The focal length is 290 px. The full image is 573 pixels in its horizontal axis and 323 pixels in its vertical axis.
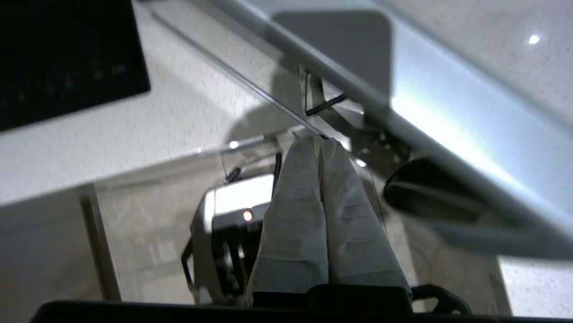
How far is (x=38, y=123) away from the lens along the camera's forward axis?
41.0 centimetres

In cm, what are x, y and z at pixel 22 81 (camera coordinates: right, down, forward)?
(-38.5, -11.8, 41.2)

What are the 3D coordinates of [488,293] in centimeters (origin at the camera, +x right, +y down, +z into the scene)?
(26.2, 17.1, 37.2)

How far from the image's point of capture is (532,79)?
0.36 meters

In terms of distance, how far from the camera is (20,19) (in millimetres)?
413

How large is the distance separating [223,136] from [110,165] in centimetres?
16.7

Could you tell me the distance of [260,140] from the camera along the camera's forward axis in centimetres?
39.2

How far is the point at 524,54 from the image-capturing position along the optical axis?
36.7 centimetres

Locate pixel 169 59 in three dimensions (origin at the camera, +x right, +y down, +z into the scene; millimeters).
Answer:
(-165, -145, 399)

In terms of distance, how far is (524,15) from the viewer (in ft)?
1.21

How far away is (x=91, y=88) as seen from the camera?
0.40 metres

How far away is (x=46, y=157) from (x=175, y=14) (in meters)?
0.28

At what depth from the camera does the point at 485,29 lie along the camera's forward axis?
1.220 feet

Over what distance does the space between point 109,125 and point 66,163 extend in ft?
0.28

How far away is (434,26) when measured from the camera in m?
0.38

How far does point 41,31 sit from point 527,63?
670 mm

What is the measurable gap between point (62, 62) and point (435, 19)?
52.1 centimetres
